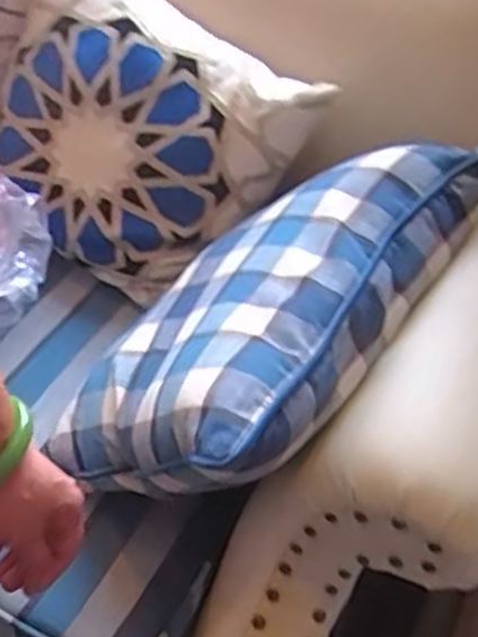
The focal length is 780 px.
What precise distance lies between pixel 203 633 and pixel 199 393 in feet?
1.028

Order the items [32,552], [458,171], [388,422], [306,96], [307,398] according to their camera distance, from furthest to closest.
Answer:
1. [306,96]
2. [458,171]
3. [388,422]
4. [307,398]
5. [32,552]

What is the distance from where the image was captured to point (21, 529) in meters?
0.480

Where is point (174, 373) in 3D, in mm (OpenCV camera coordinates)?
(-57, 49, 676)

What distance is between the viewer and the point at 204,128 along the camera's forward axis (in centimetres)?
89.7

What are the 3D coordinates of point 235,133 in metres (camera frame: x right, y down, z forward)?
(-0.005, -0.207, 0.894)

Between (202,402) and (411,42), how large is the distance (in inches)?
19.43

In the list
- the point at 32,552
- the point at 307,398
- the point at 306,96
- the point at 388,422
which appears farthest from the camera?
the point at 306,96

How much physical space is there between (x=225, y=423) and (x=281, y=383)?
0.063 metres

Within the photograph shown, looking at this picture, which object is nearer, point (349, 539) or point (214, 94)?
point (349, 539)

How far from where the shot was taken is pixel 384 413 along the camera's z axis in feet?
2.272

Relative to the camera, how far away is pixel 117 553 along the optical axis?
0.791 m

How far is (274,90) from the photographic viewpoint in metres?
0.900

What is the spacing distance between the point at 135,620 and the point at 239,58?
2.110 ft

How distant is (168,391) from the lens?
0.670 metres

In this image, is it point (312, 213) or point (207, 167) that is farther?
point (207, 167)

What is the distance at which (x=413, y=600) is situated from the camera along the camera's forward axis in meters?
1.093

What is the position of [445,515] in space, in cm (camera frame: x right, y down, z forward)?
(16.7, 16.1, 62.2)

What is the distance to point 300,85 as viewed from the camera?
2.936 ft

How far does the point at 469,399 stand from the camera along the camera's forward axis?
69.9 centimetres

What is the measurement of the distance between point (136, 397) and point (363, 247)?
0.260 m

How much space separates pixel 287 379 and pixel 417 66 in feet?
1.485

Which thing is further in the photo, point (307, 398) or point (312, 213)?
point (312, 213)
